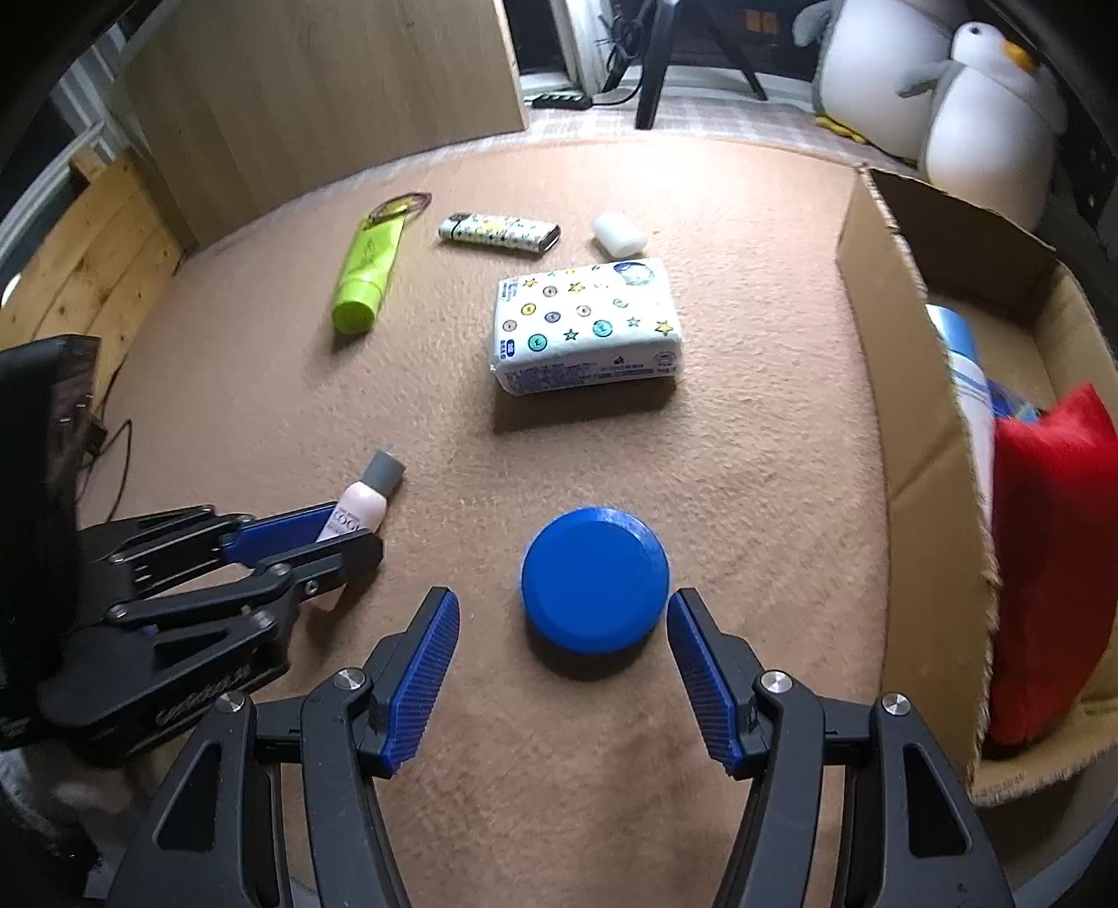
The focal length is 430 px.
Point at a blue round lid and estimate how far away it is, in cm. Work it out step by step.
Position in the image: (595, 568)
Endpoints: (521, 580), (668, 580)
Apparent size = 668 - 521 = 147 px
Real size ~ 4.9 cm
Distance from the camera = focal length * real size / apparent size = 430 * 4.9 / 147 = 14.3 cm
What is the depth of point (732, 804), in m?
0.111
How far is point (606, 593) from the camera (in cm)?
13.6
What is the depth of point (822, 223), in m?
0.196
